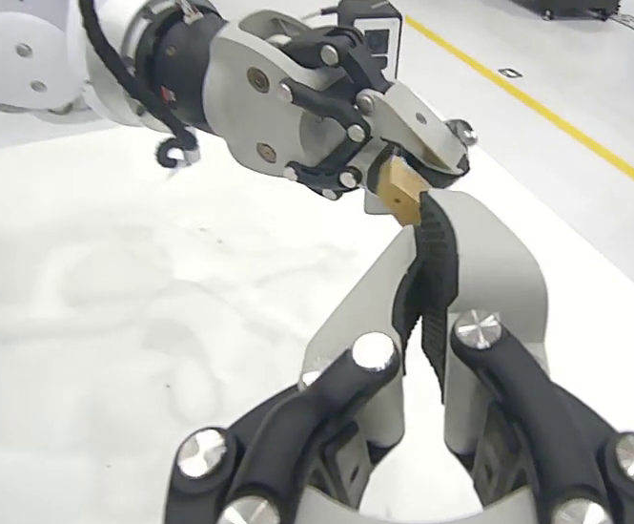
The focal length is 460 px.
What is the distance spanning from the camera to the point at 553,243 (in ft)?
1.479

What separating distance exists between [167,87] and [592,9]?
4589 millimetres

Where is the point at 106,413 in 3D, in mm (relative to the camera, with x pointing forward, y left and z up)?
(337, 141, -102)

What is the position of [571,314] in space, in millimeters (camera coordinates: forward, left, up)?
(386, -232, -49)

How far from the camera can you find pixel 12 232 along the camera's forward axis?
1.494 ft

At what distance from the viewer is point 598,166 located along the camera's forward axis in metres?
1.808

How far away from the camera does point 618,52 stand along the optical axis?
2.882 metres

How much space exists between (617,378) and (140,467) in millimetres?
356

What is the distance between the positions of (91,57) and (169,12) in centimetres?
4.2

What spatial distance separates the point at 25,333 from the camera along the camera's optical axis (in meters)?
0.382

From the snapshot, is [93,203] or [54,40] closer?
[54,40]

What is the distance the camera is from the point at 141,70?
0.211 m

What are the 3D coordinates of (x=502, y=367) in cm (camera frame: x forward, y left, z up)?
(7.7, -3.3, -1.9)

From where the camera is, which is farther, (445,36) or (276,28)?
(445,36)

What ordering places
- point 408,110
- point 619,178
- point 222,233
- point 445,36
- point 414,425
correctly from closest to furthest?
point 408,110 → point 414,425 → point 222,233 → point 619,178 → point 445,36

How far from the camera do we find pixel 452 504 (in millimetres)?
281

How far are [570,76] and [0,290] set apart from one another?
300.7 cm

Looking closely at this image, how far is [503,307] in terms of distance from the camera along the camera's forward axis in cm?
9.0

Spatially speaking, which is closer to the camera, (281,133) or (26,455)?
(281,133)

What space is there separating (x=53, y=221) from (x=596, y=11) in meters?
4.786

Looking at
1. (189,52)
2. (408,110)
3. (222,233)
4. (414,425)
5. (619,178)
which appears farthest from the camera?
(619,178)

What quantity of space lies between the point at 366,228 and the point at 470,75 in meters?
2.341

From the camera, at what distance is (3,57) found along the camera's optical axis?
222mm
